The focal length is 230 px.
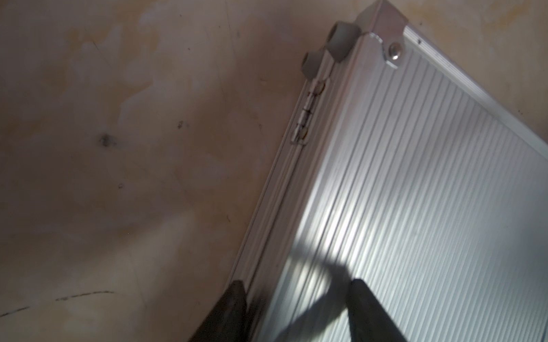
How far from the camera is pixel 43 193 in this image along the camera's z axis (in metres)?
0.12

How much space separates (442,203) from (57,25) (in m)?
0.19

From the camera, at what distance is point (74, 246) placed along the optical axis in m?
0.12

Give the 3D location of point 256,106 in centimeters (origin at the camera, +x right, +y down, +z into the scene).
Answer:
(-1.0, -3.7, 13.9)

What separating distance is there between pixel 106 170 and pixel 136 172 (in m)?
0.01

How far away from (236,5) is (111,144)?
0.10 m

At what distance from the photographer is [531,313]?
121 millimetres

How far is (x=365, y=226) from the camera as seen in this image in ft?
0.29

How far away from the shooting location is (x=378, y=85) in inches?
3.37

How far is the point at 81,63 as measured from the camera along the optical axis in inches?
4.61

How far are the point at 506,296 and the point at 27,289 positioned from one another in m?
0.24

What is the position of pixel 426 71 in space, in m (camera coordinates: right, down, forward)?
(0.064, -0.039, 0.090)

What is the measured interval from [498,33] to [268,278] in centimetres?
27.1

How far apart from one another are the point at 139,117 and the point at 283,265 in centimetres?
10.2

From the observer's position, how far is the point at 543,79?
0.671 ft

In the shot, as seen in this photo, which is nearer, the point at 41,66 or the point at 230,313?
the point at 230,313

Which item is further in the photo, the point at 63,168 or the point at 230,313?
the point at 63,168

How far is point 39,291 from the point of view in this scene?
123mm

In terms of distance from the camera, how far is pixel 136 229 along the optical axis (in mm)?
130

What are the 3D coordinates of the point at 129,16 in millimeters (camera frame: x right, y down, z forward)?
(-72, -73, 120)
